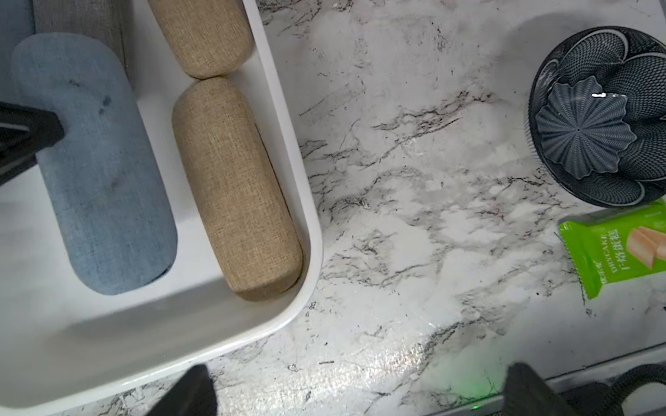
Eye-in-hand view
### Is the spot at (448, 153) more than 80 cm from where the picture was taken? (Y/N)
N.

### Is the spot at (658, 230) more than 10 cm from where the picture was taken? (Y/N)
Y.

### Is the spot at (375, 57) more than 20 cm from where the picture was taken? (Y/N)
Y.

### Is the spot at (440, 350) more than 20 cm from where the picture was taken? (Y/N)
Y.

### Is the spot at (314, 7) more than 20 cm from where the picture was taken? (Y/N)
Y.

